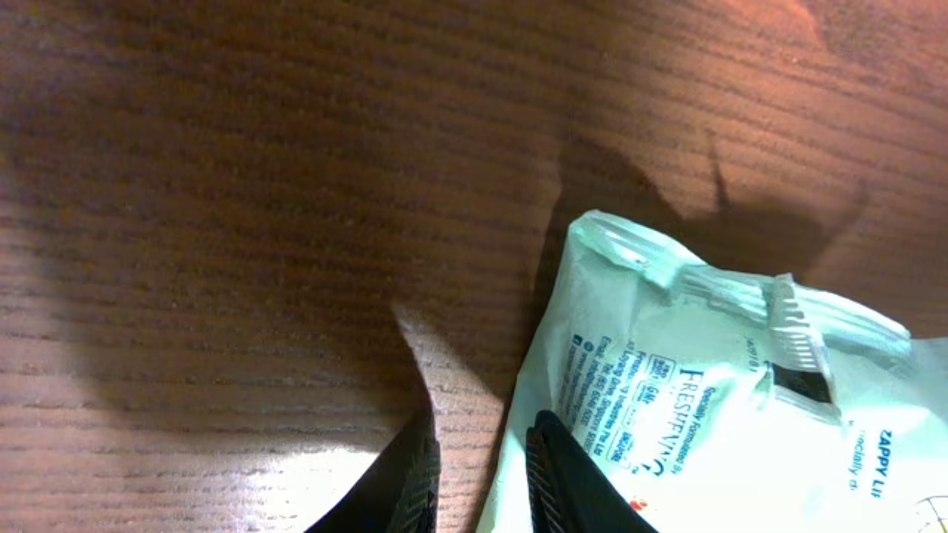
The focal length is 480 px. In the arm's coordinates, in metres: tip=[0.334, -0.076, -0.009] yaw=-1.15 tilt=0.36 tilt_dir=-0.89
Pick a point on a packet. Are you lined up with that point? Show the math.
Packet: at (745, 394)
Spot straight below the gripper: (466, 424)
Gap right in the image ≈ 0.040 m
Gap up in the image ≈ 0.017 m
Image right, in the arm's axes = (cos(yaw), sin(yaw)) = (cos(-1.15), sin(-1.15)) = (0.408, -0.913)
Image up, in the arm's axes = (-sin(yaw), cos(yaw)) = (0.913, 0.408)
Move = gap right · image right + gap up · image up = 0.040 · (0.408, -0.913) + 0.017 · (0.913, 0.408) = (0.032, -0.030) m
Goal = tip + move = (0.334, -0.076) + (0.032, -0.030) = (0.366, -0.106) m
Length of the move = √(0.032² + (-0.030)²) = 0.044 m
Lined up (within 0.02 m)? 0.044 ≥ 0.02, so no
